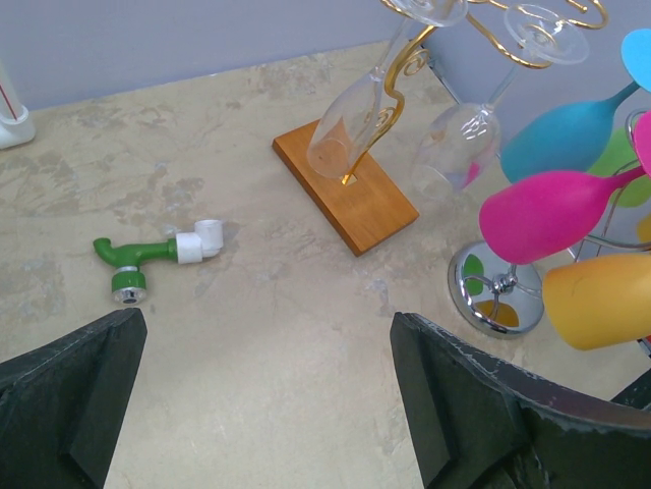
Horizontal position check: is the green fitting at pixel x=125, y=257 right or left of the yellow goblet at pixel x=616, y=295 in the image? left
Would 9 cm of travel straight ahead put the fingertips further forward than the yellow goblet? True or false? False.
